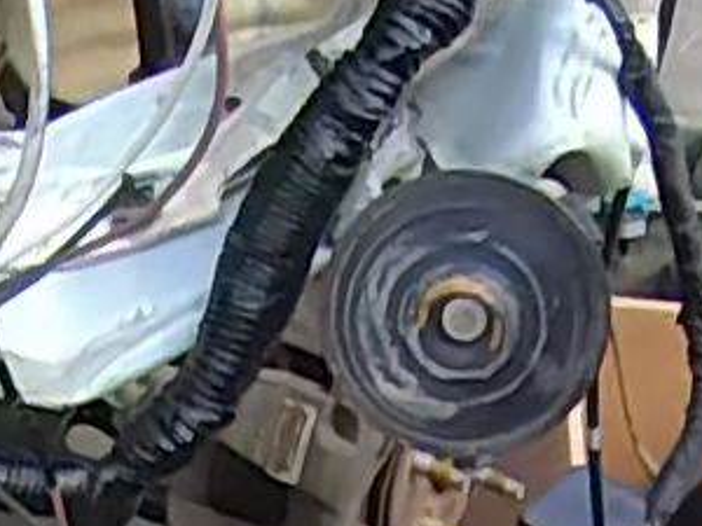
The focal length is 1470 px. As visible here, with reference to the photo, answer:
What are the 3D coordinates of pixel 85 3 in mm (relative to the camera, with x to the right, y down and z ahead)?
(-199, -195, 1096)

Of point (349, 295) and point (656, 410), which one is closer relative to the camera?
point (349, 295)

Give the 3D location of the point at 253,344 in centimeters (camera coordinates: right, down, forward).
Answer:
(-2.8, 2.4, 42.8)

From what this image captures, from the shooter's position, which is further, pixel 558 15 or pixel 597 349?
pixel 558 15

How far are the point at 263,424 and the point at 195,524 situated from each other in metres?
0.074

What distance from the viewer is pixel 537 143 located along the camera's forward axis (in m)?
0.445

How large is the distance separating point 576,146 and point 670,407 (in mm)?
790

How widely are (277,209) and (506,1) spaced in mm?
108

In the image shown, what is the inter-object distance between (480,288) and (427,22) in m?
0.079

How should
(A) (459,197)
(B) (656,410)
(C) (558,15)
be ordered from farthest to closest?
(B) (656,410) > (C) (558,15) > (A) (459,197)

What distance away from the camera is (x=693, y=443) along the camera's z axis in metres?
0.530

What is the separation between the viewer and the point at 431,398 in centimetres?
40.2

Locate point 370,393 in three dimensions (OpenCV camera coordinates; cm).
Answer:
(0.5, 3.6, 40.6)

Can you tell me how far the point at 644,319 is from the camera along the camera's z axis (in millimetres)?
1167

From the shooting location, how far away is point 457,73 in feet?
1.543

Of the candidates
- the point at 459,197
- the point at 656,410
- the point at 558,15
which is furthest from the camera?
the point at 656,410

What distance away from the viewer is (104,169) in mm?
472

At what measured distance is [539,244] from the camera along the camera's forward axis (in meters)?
0.395

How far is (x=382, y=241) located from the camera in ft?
1.305

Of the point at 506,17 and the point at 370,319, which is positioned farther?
the point at 506,17

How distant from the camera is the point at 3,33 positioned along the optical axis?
2.864ft

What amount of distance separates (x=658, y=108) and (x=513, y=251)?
0.103m

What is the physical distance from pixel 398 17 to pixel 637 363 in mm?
798
